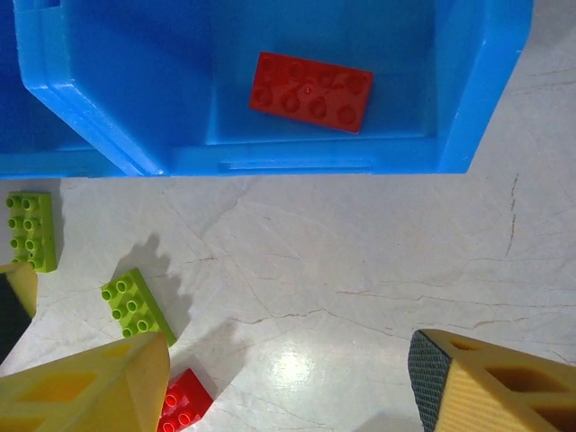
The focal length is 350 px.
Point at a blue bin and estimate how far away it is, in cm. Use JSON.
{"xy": [148, 76], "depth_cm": 16.2}
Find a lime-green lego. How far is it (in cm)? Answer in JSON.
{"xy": [130, 301], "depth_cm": 25.3}
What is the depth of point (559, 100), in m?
0.180
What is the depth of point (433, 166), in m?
0.148
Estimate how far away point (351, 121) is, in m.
0.187
